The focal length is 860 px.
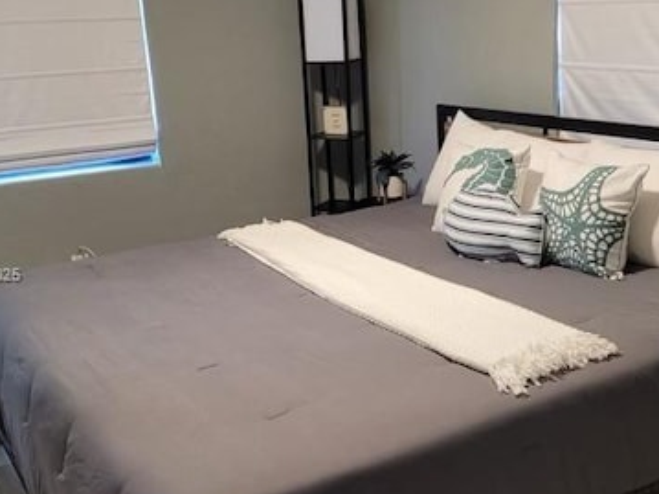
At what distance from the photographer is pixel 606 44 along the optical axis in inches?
126

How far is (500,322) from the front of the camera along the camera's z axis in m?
2.21

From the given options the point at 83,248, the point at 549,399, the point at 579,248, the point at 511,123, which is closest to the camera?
the point at 549,399

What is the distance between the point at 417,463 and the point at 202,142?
309cm

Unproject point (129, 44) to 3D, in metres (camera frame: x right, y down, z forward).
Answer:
(-0.96, -0.97, 4.24)

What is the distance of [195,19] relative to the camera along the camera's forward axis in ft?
14.3

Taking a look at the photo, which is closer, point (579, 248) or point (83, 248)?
point (579, 248)

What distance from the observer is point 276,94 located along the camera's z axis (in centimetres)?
466

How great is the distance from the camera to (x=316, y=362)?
2.08 meters

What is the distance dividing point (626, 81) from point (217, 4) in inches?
85.3

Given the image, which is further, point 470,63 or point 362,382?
point 470,63

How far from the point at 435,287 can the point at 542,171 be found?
75cm

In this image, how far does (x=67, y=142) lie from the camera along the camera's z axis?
4193 millimetres

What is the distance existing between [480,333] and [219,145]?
8.82ft

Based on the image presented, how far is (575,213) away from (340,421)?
4.00 ft

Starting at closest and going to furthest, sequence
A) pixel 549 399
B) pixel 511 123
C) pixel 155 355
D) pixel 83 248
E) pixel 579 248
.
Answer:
1. pixel 549 399
2. pixel 155 355
3. pixel 579 248
4. pixel 511 123
5. pixel 83 248

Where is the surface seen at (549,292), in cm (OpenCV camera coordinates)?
(64, 13, 246)

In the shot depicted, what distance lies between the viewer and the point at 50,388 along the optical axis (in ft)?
6.86

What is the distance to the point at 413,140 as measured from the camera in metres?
4.38

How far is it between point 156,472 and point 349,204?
10.6ft

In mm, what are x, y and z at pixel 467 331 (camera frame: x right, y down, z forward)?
(347, 213, 2156)

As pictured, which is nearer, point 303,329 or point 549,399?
point 549,399

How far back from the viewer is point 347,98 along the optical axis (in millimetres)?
4458
